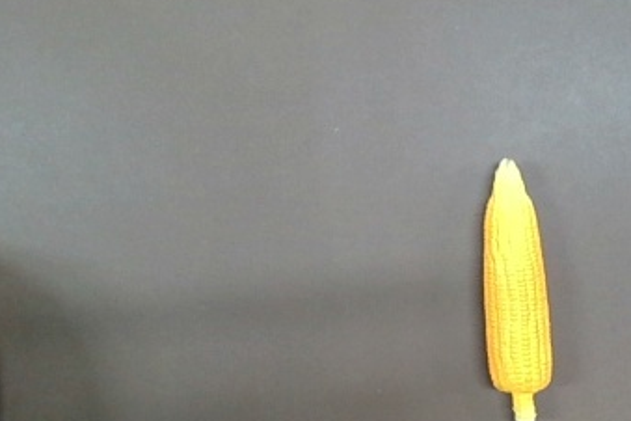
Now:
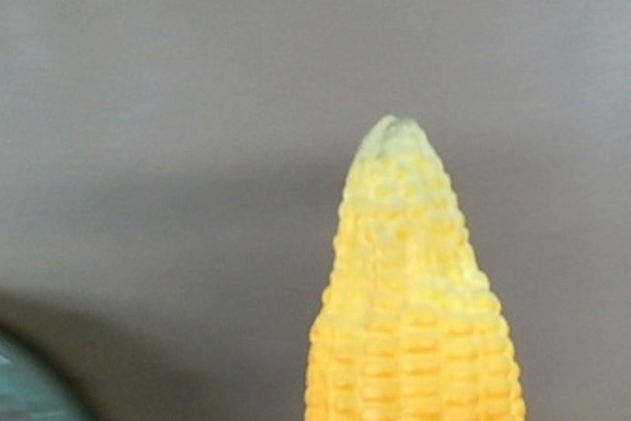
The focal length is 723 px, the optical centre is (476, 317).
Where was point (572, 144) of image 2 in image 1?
[303, 138]
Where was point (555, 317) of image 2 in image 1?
[299, 255]
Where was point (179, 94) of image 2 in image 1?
[46, 101]
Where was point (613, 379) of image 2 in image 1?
[341, 298]
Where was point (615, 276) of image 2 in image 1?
[337, 226]
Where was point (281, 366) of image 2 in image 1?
[113, 290]
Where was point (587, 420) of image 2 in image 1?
[325, 328]
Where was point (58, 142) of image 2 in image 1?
out of view
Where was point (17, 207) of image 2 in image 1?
out of view
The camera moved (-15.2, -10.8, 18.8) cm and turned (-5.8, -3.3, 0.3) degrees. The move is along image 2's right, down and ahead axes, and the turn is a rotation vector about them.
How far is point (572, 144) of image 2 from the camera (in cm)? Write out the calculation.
Same point in image 1: (303, 138)
Lens distortion: small
With the camera's turn undone = (303, 138) rotated by (5.8, 3.3, -0.3) degrees = (341, 62)
Parallax in x = 341 - 572 = -231 px
Pixels from centre = 341 - 476 = -135 px
Depth = (focal length * move right - pixels from centre * move ahead) / parallax = (723 * (-15.2) - (-135) * 18.8) / (-231) = (-10989.6 - (-2538)) / (-231) = -8451.6 / (-231) = 36.6 cm
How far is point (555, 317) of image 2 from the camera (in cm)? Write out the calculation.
Same point in image 1: (299, 255)
Lens distortion: small
With the camera's turn undone = (299, 255) rotated by (5.8, 3.3, -0.3) degrees = (340, 182)
Parallax in x = 340 - 555 = -215 px
Pixels from centre = 340 - 476 = -136 px
Depth = (focal length * move right - pixels from centre * move ahead) / parallax = (723 * (-15.2) - (-136) * 18.8) / (-215) = (-10989.6 - (-2556.8)) / (-215) = -8432.8 / (-215) = 39.2 cm
